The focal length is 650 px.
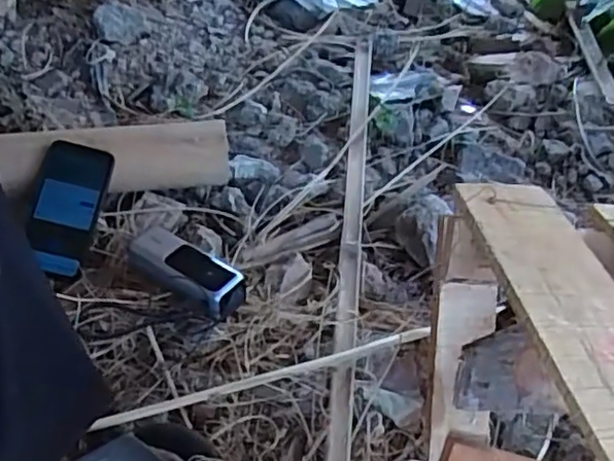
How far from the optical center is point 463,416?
0.49m

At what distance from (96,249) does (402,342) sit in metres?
0.41

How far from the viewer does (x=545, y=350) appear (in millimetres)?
371

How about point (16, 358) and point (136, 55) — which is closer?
point (16, 358)

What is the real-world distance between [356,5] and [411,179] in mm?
561

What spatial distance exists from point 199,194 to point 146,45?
0.42 m

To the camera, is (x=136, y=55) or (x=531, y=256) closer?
(x=531, y=256)

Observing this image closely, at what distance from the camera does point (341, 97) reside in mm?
1099

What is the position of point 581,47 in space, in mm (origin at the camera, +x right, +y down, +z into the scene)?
(550, -366, 1300)

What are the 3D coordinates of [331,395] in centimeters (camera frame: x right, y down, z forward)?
(2.6, 17.5, 68.6)

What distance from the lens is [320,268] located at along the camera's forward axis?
86.8 cm

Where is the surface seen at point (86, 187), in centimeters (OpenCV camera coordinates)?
(-27.9, -5.4, 82.0)

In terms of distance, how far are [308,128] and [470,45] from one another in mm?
482

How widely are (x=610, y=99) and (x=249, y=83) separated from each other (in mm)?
627

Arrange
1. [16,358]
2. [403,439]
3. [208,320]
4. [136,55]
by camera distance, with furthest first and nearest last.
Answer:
[136,55] > [208,320] > [403,439] > [16,358]

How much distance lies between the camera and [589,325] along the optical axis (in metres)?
0.39

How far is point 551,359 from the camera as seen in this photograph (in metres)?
0.36

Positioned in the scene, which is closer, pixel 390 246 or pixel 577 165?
pixel 390 246

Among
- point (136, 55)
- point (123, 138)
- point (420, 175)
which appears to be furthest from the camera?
point (136, 55)

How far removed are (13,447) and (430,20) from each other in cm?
121.1

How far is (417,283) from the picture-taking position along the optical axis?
84.6cm

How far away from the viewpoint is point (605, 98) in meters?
1.12

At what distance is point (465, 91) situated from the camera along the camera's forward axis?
1.17 metres
